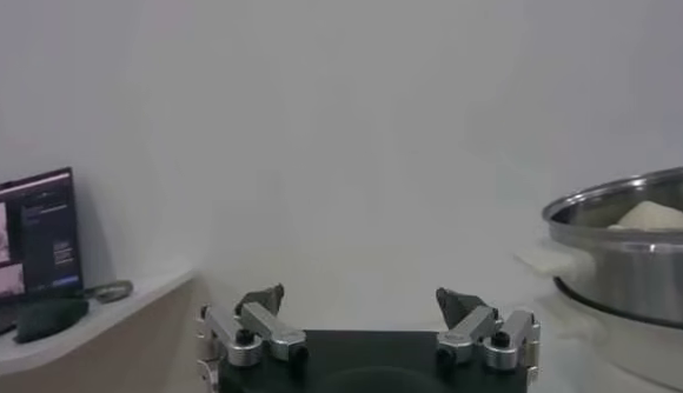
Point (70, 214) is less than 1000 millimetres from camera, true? yes
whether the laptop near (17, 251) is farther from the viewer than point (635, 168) yes
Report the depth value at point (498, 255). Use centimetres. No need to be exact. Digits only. 71
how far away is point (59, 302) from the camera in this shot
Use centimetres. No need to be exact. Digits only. 57
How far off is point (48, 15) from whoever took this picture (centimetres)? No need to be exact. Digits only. 82
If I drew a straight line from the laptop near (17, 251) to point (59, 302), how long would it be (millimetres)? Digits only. 391
